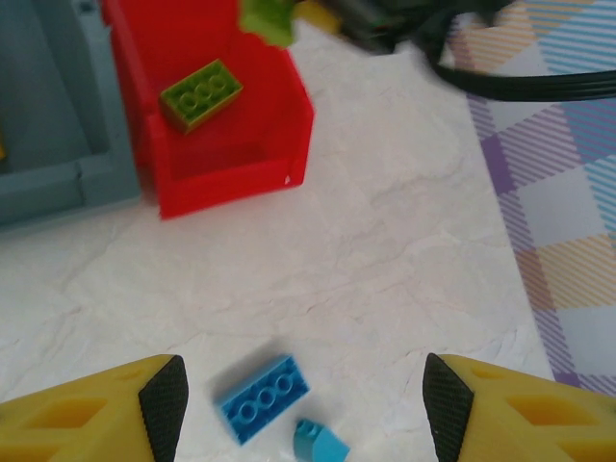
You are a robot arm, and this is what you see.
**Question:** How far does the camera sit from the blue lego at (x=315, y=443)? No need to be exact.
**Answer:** ~27 cm.

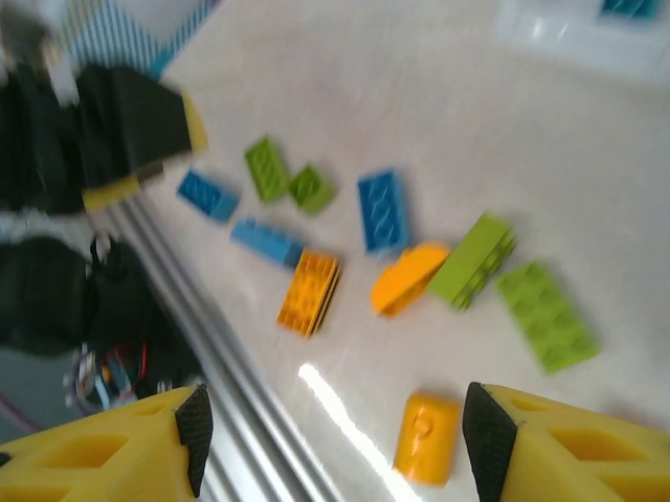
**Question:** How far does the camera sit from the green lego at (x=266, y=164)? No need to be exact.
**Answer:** ~38 cm.

